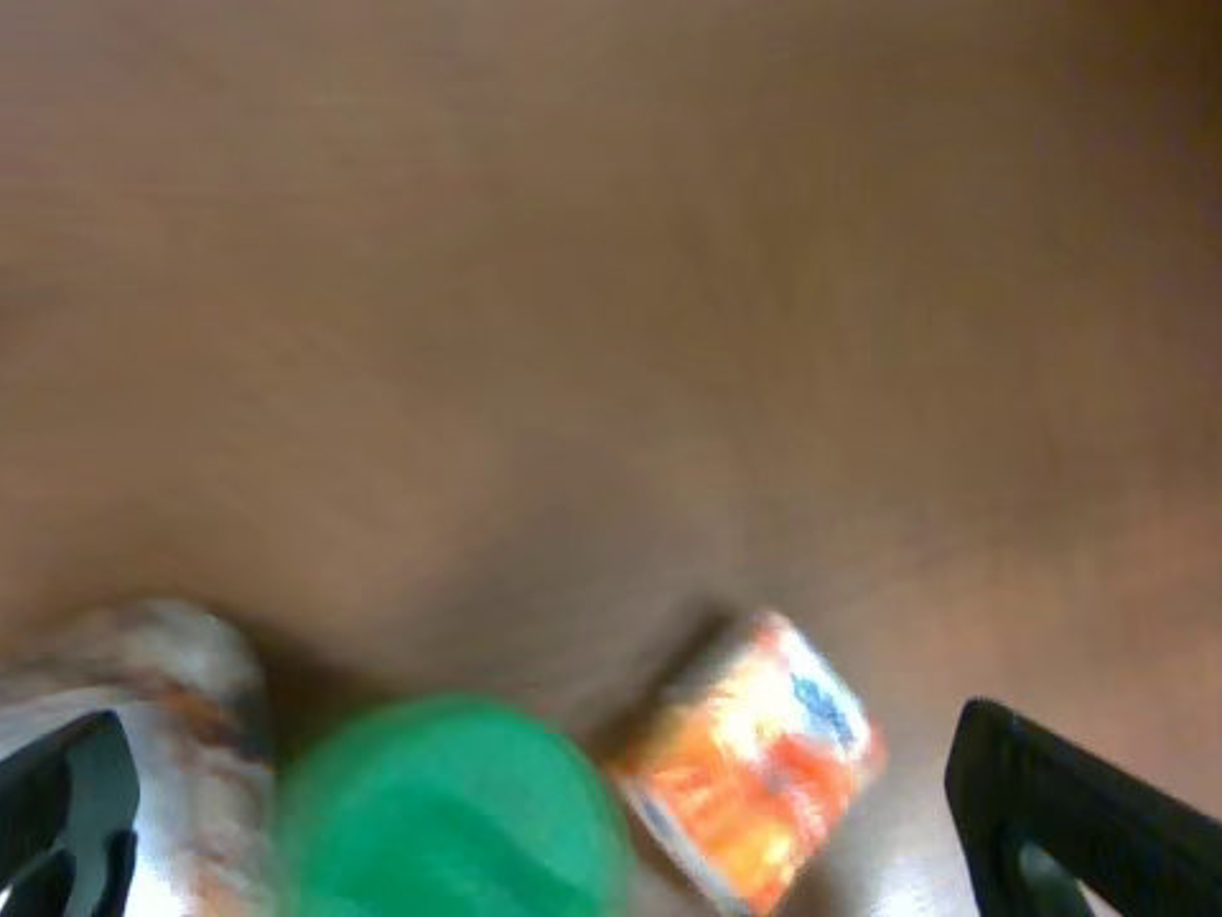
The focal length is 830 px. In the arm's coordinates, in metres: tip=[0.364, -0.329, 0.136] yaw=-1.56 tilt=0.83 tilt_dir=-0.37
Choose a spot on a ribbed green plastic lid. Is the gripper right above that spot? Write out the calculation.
Ribbed green plastic lid: pixel (446, 813)
Where the gripper would land: (415, 738)
Error right in the image ~ 0.006 m
Error up in the image ~ -0.012 m
Image right, in the arm's axes = (cos(yaw), sin(yaw)) = (cos(-1.56), sin(-1.56)) = (0.011, -1.000)
Image up, in the arm's axes = (-sin(yaw), cos(yaw)) = (1.000, 0.011)
Move = error right * image right + error up * image up = 0.006 * (0.011, -1.000) + (-0.012) * (1.000, 0.011) = (-0.012, -0.006) m
Target = tip + move = (0.364, -0.329) + (-0.012, -0.006) = (0.352, -0.335) m
Length of the move = sqrt((-0.012)**2 + (-0.006)**2) = 0.013 m
Lined up (within 0.02 m)? 0.013 < 0.02, so yes
